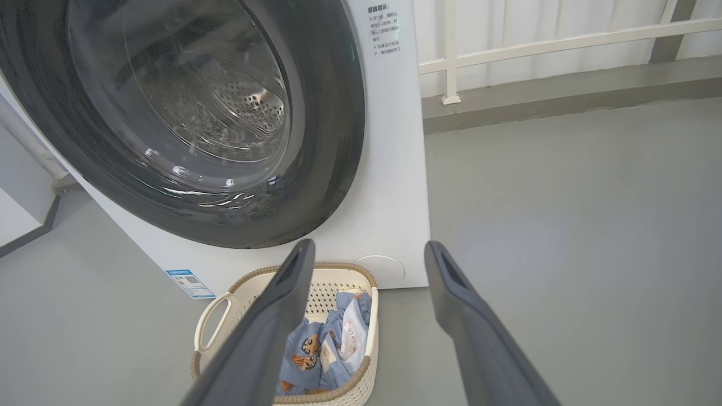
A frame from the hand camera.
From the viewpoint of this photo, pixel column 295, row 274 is 8.5cm away.
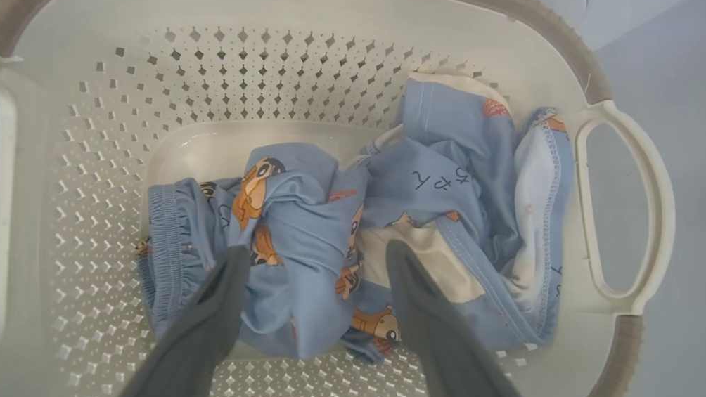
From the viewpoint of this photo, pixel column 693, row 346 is 37.8cm away.
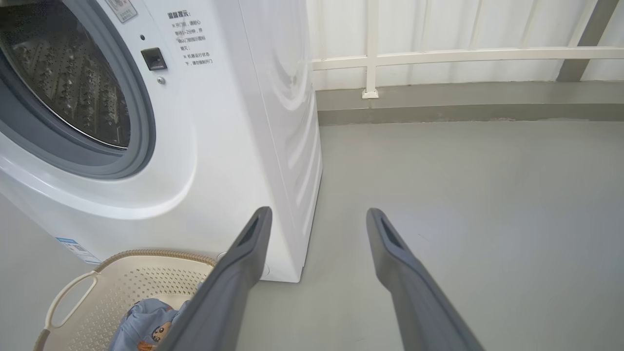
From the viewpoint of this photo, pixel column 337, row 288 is 49.5cm away.
